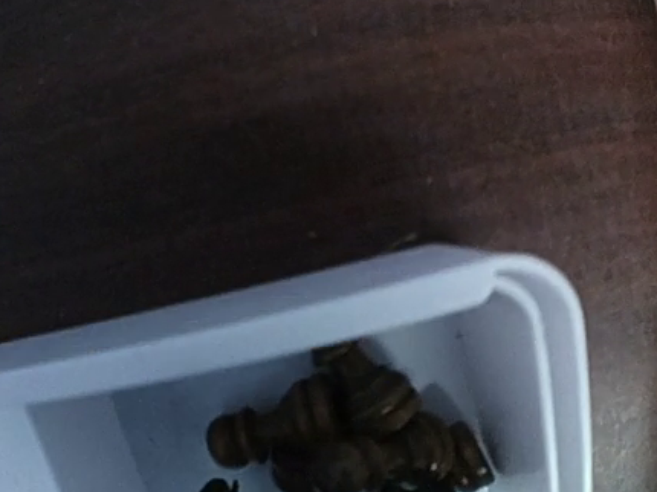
**Question:** Give the depth of the spot at pixel 368,275 relative to the camera.
**Answer:** The depth is 8.0 cm.

**Question:** Estimate the camera's range to the spot at pixel 433,113.
**Answer:** Its depth is about 10.6 cm.

**Question:** Judge whether the spot at pixel 118,78 lies more than 5 cm away from the camera.
**Answer:** Yes

